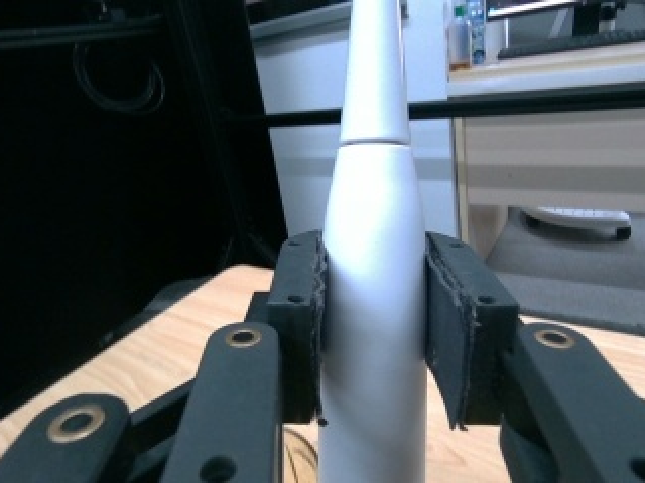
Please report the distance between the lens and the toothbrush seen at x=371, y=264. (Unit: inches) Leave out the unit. 3.6
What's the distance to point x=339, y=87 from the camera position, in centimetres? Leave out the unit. 144.4
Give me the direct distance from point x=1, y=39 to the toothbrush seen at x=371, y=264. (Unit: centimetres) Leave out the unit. 130.8
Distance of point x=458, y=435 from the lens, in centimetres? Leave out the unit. 32.6
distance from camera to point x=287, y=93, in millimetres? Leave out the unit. 1563
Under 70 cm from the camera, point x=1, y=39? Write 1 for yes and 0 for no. 0
